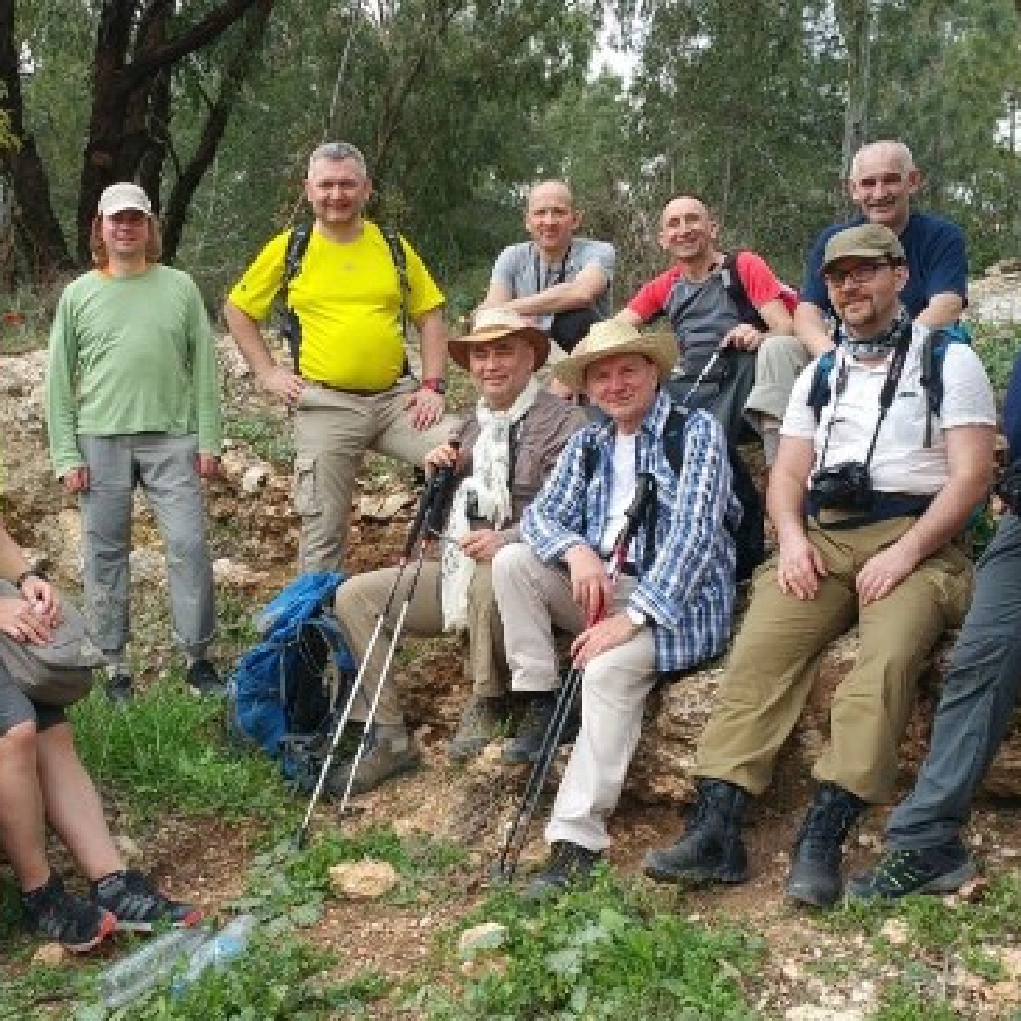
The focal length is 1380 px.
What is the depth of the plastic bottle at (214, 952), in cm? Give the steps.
Edges: (172, 982), (257, 923)
Physical size ≈ 31.4 cm
Size in the image = √((257 − 172)² + (982 − 923)²) = 103 px
Depth = focal length × physical size ÷ size in the image = 1380 × 31.4 ÷ 103 = 420.7 cm
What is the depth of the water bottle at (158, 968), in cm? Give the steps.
Edges: (101, 1000), (206, 930)
Physical size ≈ 38.5 cm
Size in the image = √((206 − 101)² + (1000 − 930)²) = 126 px
Depth = focal length × physical size ÷ size in the image = 1380 × 38.5 ÷ 126 = 421.7 cm
